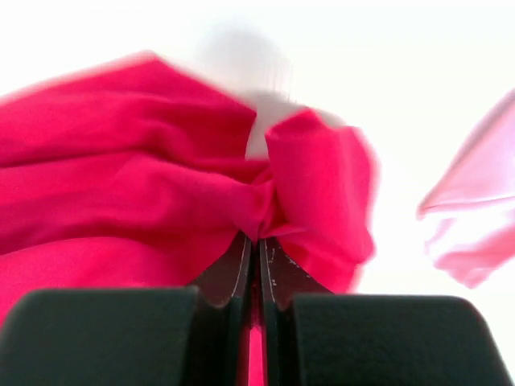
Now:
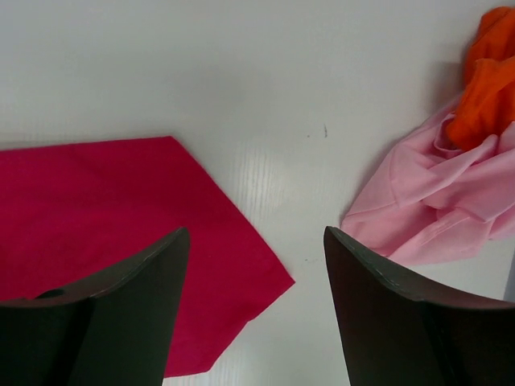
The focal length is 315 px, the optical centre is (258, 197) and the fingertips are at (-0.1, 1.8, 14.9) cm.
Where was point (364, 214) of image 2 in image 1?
[460, 207]
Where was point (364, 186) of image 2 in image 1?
[465, 162]
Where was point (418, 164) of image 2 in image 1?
out of view
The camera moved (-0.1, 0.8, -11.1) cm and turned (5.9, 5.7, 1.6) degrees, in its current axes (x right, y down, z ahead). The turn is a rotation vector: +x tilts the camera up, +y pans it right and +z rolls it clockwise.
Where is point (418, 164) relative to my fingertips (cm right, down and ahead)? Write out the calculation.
Same point in image 1: out of view, so can't triangulate
Depth ≈ 32.0 cm
Right of the camera ≈ 16.4 cm
Down from the camera ≈ -3.4 cm
Offset = (right, down, depth) - fingertips = (16.4, -3.4, 32.0) - (-0.1, 1.8, 14.9) = (16.5, -5.2, 17.1) cm
Between the fingers? no
